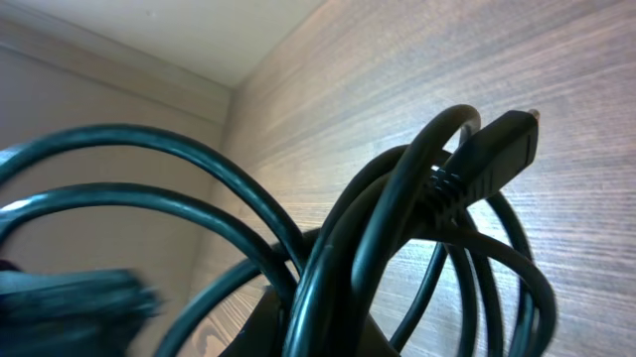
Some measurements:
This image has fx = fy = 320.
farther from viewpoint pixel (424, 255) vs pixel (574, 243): pixel (424, 255)
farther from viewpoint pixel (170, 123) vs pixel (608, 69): pixel (170, 123)
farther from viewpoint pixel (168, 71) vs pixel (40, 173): pixel (168, 71)
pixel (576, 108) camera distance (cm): 19.6
